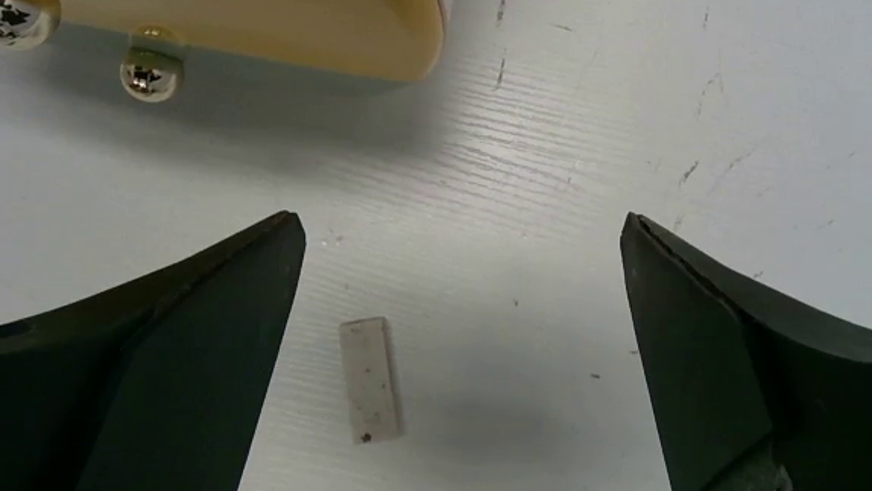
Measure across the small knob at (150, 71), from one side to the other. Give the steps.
Real size ≈ 2.0 cm
Opposite edges: (144, 100), (156, 51)
Size in pixels = √((156 - 144)² + (100 - 51)²) = 50 px
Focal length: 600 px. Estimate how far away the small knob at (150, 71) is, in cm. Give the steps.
Depth = focal length · real size / size in pixels = 600 · 2.0 / 50 = 24.0 cm
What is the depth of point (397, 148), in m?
0.29
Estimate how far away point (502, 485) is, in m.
0.28
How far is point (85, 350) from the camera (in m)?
0.07
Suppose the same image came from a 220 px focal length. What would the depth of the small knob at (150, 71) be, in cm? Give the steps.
Depth = focal length · real size / size in pixels = 220 · 2.0 / 50 = 8.8 cm
